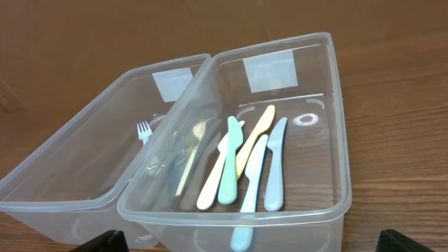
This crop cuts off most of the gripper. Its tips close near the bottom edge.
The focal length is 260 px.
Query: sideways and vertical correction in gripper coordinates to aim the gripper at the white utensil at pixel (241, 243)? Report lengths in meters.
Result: 0.006 m left, then 0.085 m down
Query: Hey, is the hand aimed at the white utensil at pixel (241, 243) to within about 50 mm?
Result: no
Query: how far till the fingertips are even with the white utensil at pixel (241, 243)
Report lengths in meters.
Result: ~0.083 m
